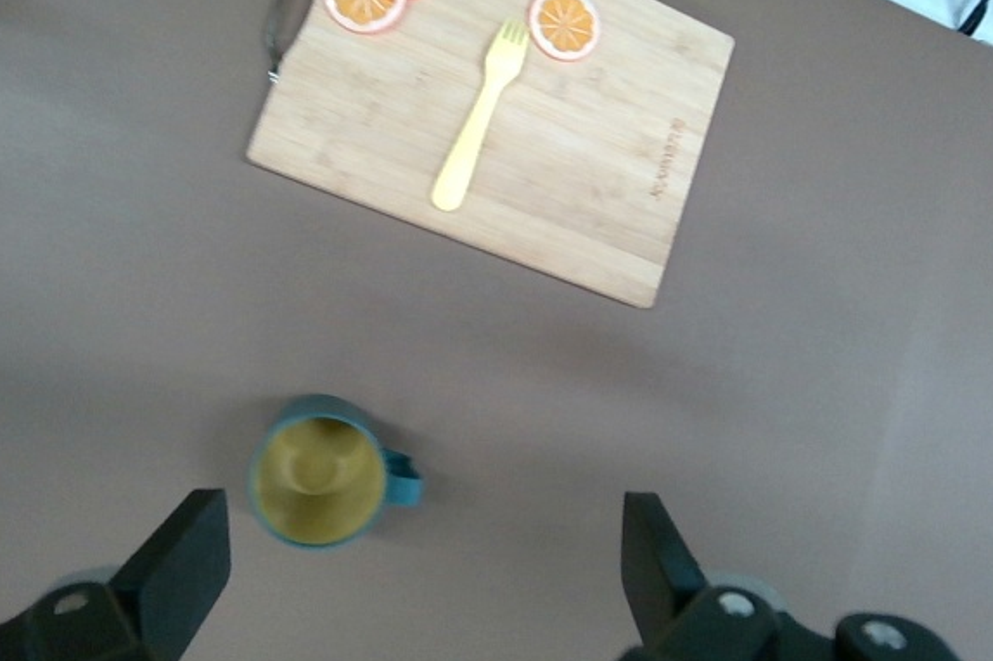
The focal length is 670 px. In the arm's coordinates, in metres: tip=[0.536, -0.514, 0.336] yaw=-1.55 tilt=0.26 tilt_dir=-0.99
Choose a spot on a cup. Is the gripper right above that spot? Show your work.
Cup: pixel (320, 481)
Where the gripper would land: (353, 384)
Gap right in the image: about -0.024 m
Gap up in the image: about -0.066 m
Image right, in the arm's axes = (cos(yaw), sin(yaw)) = (cos(-1.55), sin(-1.55)) = (0.021, -1.000)
Image up, in the arm's axes = (-sin(yaw), cos(yaw)) = (1.000, 0.021)
Move = gap right * image right + gap up * image up = -0.024 * (0.021, -1.000) + (-0.066) * (1.000, 0.021) = (-0.067, 0.023) m
Goal = tip + move = (0.536, -0.514) + (-0.067, 0.023) = (0.469, -0.491) m
Distance to move = sqrt((-0.067)^2 + 0.023^2) = 0.071 m
Lined up (within 0.02 m)? 0.071 >= 0.02, so no
